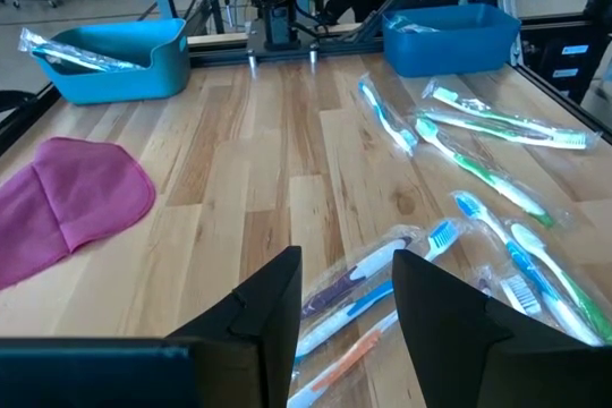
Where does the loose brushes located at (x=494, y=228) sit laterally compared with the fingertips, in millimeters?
142 right
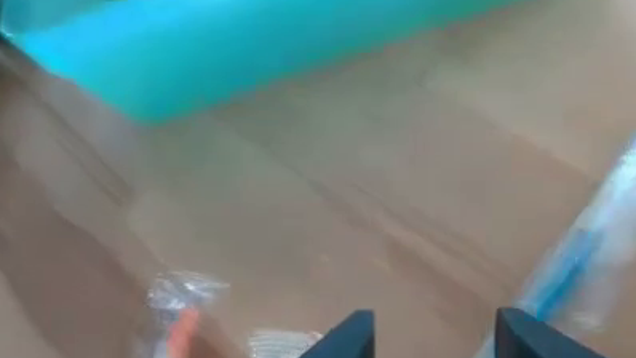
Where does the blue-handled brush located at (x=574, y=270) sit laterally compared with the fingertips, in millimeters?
52 right
